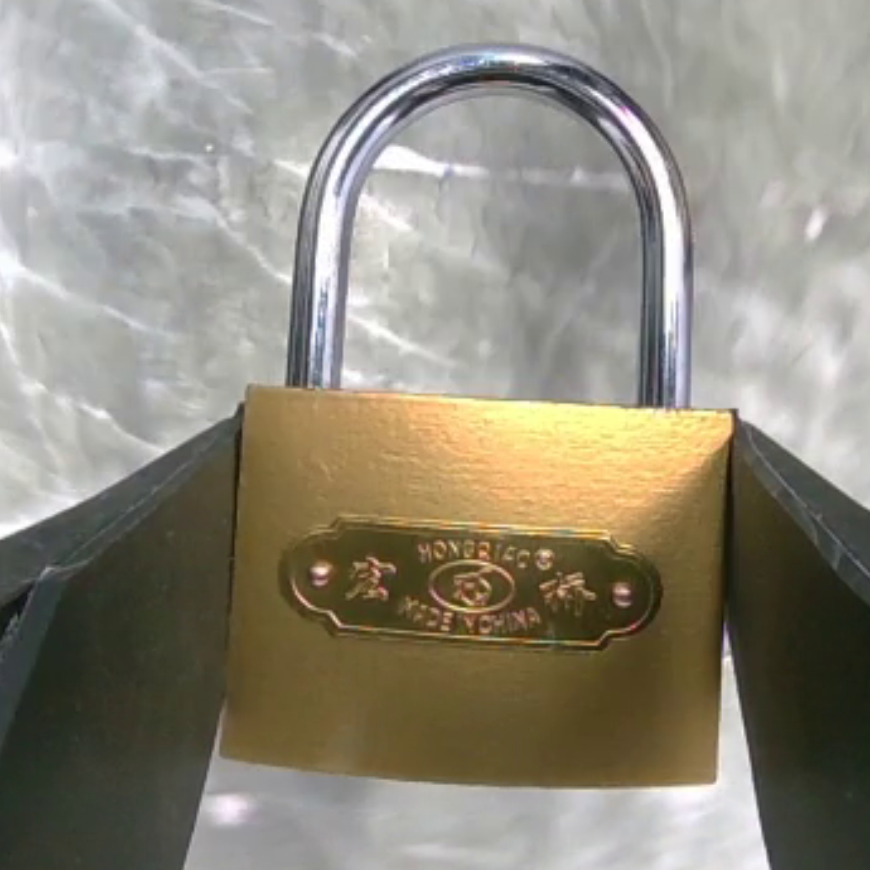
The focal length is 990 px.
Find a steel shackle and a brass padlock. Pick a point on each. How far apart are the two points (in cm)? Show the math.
Steel shackle: pixel (457, 74), depth ≈ 14.0 cm
Brass padlock: pixel (480, 581), depth ≈ 12.6 cm
Offset in the image plane ≈ 6.8 cm
Depth offset = 14.0 − 12.6 = 1.4 cm
Straight-line distance = √(offset in the image plane² + depth offset²) = √(6.8² + 1.4²) = 6.9 cm
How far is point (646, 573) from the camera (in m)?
0.128
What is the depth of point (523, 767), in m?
0.123
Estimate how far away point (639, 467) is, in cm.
13.1
